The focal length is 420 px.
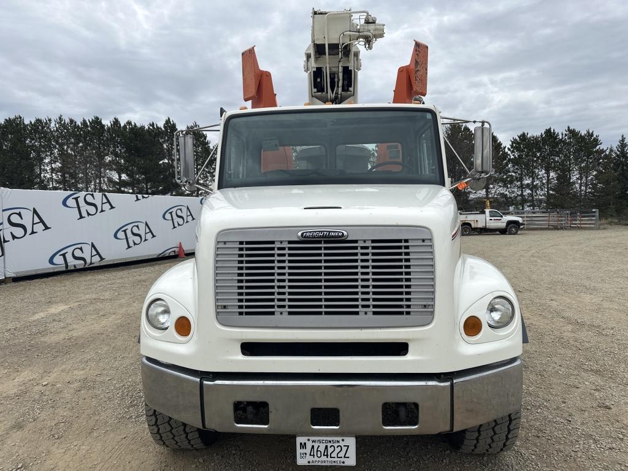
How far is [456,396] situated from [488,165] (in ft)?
7.59

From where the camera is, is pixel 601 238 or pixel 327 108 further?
pixel 601 238

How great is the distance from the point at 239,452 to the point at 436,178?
2.50 m

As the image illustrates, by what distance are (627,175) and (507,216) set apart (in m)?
28.5

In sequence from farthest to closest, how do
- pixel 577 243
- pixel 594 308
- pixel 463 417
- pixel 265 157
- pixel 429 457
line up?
pixel 577 243, pixel 594 308, pixel 265 157, pixel 429 457, pixel 463 417

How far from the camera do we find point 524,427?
3180mm

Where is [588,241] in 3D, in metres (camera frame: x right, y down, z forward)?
(13.22, 0.28, 20.34)

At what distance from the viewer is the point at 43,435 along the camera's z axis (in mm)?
3219

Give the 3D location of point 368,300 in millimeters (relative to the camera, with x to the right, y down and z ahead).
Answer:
(301, 359, 2344)

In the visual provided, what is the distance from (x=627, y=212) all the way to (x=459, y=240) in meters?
49.3

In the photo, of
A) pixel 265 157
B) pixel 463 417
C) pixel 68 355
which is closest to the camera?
pixel 463 417

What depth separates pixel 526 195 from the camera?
44938 mm

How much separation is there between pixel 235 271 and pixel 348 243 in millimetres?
658

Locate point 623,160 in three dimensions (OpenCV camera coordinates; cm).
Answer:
(3450, -831, 4709)

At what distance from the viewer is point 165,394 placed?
2422 mm

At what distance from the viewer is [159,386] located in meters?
2.45

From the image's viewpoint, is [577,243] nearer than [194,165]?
No

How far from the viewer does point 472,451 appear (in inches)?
105

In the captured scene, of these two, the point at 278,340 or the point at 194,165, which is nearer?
the point at 278,340

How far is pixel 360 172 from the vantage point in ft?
11.0

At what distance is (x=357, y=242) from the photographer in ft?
7.70

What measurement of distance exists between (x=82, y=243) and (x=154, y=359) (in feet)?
36.8

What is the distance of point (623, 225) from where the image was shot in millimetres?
37094
